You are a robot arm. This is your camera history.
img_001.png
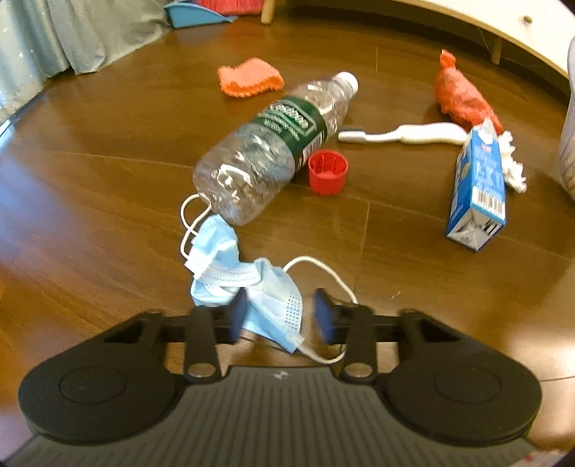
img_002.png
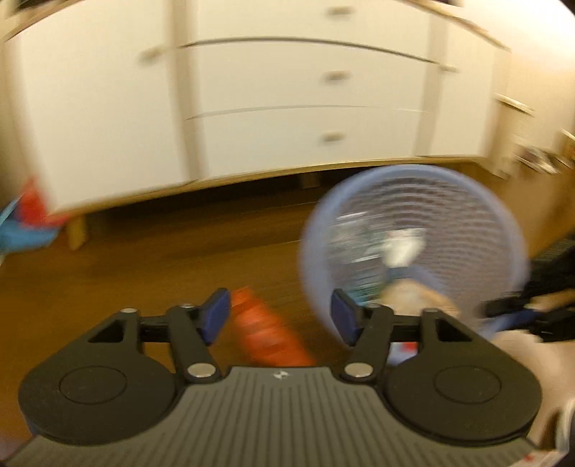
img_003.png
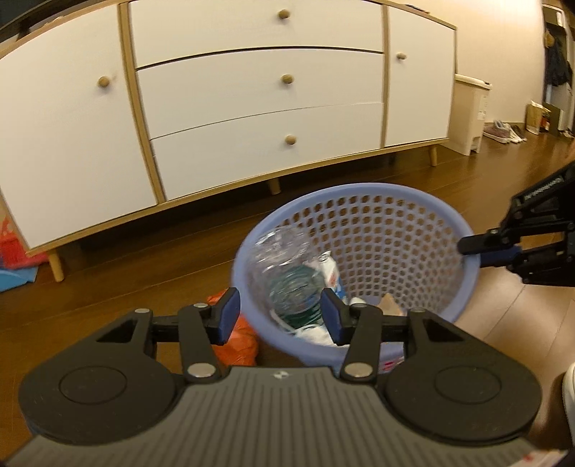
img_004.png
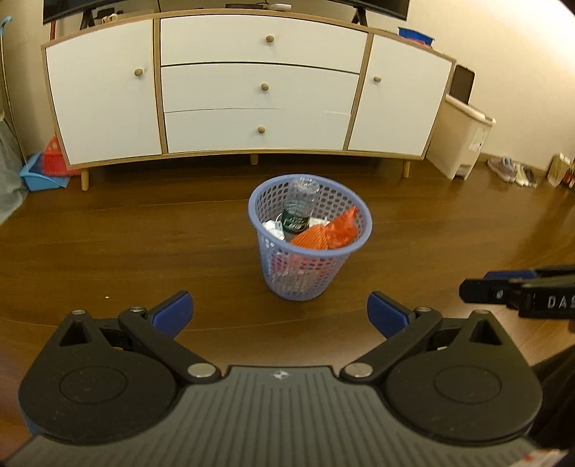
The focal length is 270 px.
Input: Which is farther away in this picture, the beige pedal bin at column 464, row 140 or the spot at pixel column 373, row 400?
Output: beige pedal bin at column 464, row 140
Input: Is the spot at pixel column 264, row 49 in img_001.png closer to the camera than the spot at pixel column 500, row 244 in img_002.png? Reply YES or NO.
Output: NO
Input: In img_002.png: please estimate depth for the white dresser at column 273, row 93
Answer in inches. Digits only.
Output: 20
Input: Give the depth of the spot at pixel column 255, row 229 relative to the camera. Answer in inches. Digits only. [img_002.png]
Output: 25
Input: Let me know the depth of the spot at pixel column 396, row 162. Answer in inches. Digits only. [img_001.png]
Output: 10
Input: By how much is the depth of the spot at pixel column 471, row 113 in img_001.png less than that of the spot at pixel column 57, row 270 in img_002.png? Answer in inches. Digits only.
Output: 9
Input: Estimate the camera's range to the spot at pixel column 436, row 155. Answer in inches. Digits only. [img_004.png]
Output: 48
